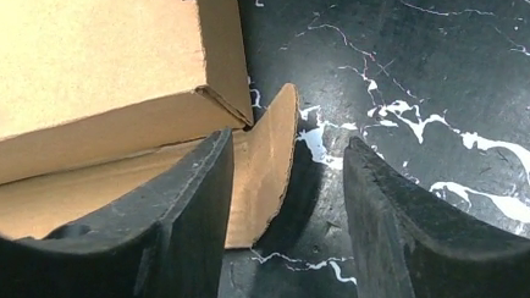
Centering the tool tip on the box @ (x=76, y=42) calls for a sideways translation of 0.069 m left.
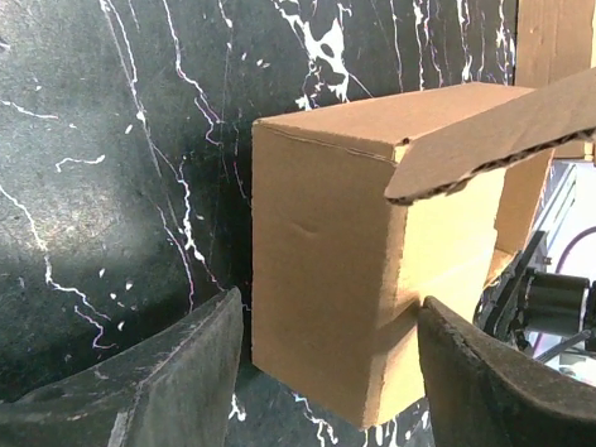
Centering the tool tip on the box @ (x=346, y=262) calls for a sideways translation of 0.006 m right.
